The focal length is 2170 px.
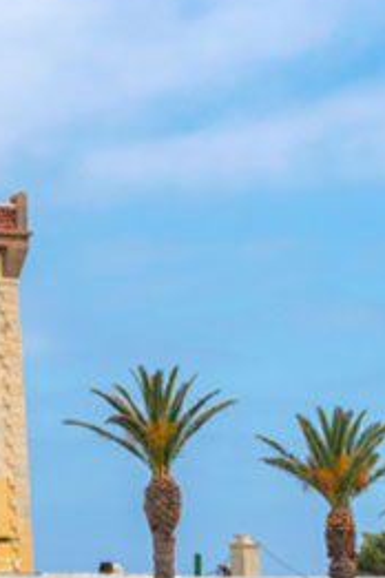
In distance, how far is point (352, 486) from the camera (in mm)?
42529

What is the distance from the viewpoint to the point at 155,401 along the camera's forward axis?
41.0 meters

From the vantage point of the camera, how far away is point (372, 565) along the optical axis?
241 ft

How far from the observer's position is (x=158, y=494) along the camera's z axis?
40915mm

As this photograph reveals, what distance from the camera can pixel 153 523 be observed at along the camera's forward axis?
40.9m

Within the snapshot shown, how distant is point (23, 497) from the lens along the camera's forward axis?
49.9 m

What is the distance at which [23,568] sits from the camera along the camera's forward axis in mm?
49671

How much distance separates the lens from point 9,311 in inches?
1995
